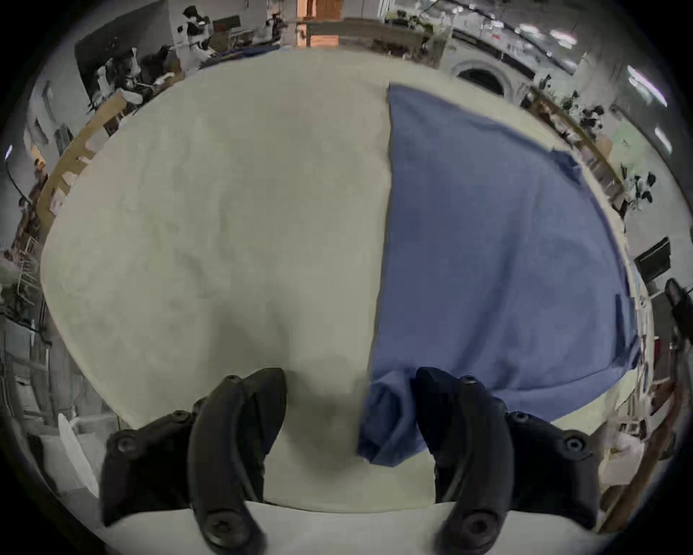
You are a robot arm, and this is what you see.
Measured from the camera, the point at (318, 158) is 16.3 centimeters away.
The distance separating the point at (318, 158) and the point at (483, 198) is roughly 16.5 centimeters.
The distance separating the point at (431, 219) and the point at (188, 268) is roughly 19.0 centimeters.
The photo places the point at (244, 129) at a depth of 17.6 centimeters.
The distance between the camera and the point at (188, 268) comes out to 12.0 centimeters.
